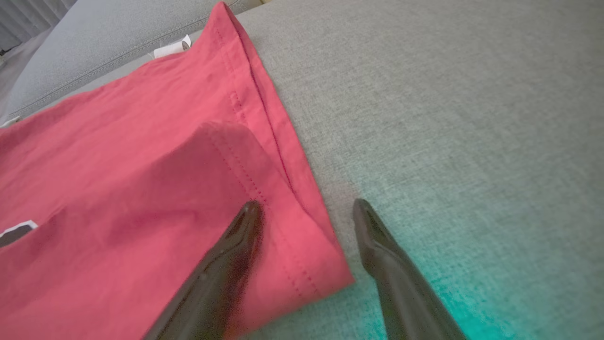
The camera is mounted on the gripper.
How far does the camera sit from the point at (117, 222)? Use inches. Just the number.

4.1

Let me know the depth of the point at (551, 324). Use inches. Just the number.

2.7

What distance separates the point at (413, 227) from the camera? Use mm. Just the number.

91

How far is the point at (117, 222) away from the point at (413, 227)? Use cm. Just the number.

12.9

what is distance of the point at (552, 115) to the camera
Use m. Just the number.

0.102

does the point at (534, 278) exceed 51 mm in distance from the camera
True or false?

True.

